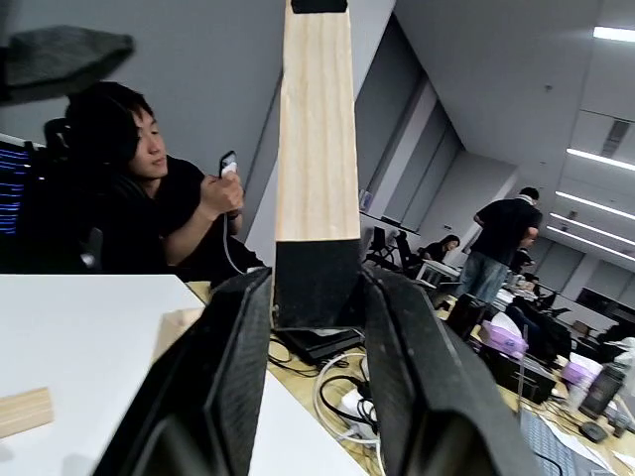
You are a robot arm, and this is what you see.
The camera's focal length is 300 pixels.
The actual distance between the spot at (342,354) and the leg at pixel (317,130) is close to 624 millimeters.
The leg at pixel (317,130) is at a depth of 108 millimeters.
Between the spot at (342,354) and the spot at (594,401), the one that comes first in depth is the spot at (342,354).
